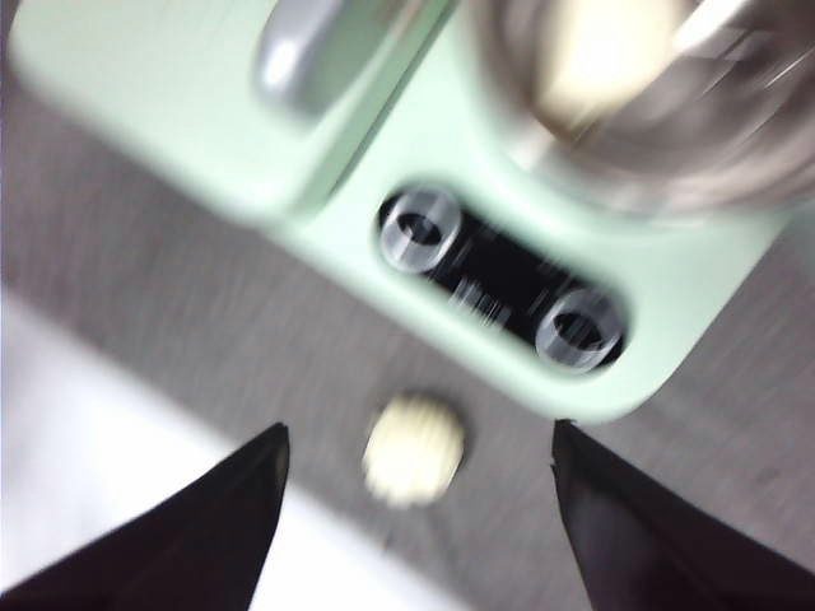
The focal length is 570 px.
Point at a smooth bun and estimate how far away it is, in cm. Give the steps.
Pixel: (599, 52)
Opposite edges: (536, 70), (662, 70)
Size in the image = 662 − 536 = 126 px
True size ≈ 4.5 cm
Distance = focal length × true size / size in the image = 570 × 4.5 / 126 = 20.4 cm
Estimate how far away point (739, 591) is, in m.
0.07
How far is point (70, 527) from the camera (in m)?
0.38
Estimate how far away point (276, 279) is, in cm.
34.5
